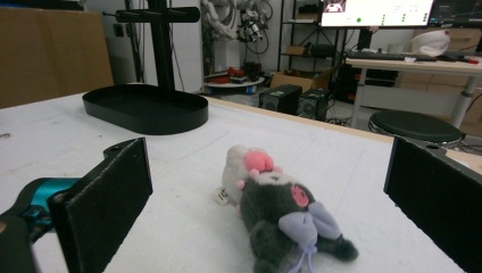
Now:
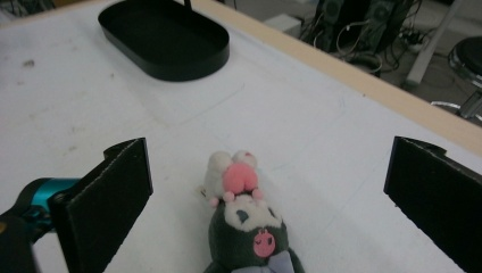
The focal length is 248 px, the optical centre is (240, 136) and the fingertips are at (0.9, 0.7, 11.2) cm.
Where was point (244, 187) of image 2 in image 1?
[265, 166]
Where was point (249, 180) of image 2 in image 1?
[268, 160]
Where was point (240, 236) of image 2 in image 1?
[279, 188]
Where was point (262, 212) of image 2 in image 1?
[287, 176]
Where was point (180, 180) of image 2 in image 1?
[192, 195]
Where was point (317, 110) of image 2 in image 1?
[295, 139]
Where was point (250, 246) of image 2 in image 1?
[290, 194]
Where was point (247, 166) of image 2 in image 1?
[262, 152]
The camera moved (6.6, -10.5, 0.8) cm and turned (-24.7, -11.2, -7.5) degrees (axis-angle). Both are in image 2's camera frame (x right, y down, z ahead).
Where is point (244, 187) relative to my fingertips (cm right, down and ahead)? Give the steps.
Same point in image 1: (265, 166)
Lens distortion: small
Corrected for the turn = (265, 166) rotated by (24.7, 11.2, 7.5) degrees = (321, 62)
Shift in y = 62 − 187 = -125 px
Pixels from centre = 62 − 136 = -74 px
Depth = (focal length × move down − pixels from centre × move ahead) / shift = (248 × (-10.5) − (-74) × 0.8) / (-125) = (-2604 − (-59.2)) / (-125) = -2544.8 / (-125) = 20.4 cm
Right of the camera = (x − centre x) × depth / focal length = (244 − 240) × 20.4 / 248 = 0.3 cm
Down from the camera = (y − centre y) × depth / focal length = (187 − 136) × 20.4 / 248 = 4.2 cm
Offset = (right, down, depth) − fingertips = (0.3, 4.2, 20.4) − (0.9, 0.7, 11.2) = (-0.6, 3.5, 9.2) cm
Between the fingers? no
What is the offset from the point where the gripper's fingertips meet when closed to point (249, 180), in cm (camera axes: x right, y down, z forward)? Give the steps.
Same point in image 1: (268, 160)
Lens distortion: small
Corrected for the turn = (268, 160) rotated by (24.7, 11.2, 7.5) degrees = (326, 56)
Shift in y = 56 − 180 = -124 px
Pixels from centre = 56 − 136 = -80 px
Depth = (focal length × move down − pixels from centre × move ahead) / shift = (248 × (-10.5) − (-80) × 0.8) / (-124) = (-2604 − (-64)) / (-124) = -2540 / (-124) = 20.5 cm
Right of the camera = (x − centre x) × depth / focal length = (249 − 240) × 20.5 / 248 = 0.7 cm
Down from the camera = (y − centre y) × depth / focal length = (180 − 136) × 20.5 / 248 = 3.6 cm
Offset = (right, down, depth) − fingertips = (0.7, 3.6, 20.5) − (0.9, 0.7, 11.2) = (-0.2, 2.9, 9.3) cm
Between the fingers? no
